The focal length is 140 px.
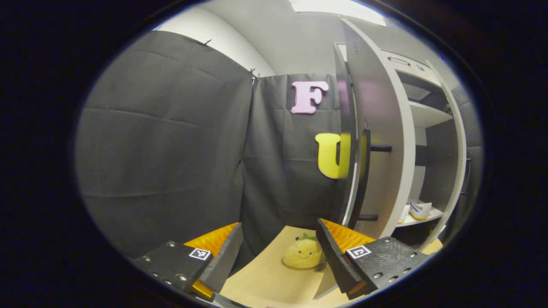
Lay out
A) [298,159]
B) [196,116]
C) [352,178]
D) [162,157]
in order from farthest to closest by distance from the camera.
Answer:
[298,159]
[196,116]
[162,157]
[352,178]

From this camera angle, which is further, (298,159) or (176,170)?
(298,159)

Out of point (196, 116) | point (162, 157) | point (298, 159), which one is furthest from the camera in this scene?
point (298, 159)

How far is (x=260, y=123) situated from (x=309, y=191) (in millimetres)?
730

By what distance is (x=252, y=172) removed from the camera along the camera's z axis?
3.531ft

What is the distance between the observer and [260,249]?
106.2cm

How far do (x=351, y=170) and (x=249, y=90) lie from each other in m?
1.140

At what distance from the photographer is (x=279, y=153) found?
1054 millimetres

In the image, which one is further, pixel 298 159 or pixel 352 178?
pixel 298 159

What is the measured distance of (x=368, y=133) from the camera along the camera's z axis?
14.7 cm

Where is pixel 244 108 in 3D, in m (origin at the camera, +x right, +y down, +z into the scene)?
(-0.250, -0.456, 1.059)

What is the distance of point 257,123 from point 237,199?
710 millimetres

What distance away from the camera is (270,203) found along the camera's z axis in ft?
3.467

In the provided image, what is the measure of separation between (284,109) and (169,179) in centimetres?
99.5

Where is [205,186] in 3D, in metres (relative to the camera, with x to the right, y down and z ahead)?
(-0.423, 0.214, 0.746)

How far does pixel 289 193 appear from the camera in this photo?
1.024 m

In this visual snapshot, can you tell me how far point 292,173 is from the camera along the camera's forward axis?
40.19 inches

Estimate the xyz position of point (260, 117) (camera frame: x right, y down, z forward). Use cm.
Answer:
(-11.0, -36.1, 109.2)

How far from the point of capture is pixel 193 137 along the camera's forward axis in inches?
26.66

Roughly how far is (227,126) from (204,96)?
29.9 cm

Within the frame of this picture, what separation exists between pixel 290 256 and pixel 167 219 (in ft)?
2.254

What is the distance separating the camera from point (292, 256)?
1.703 feet

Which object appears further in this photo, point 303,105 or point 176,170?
point 303,105
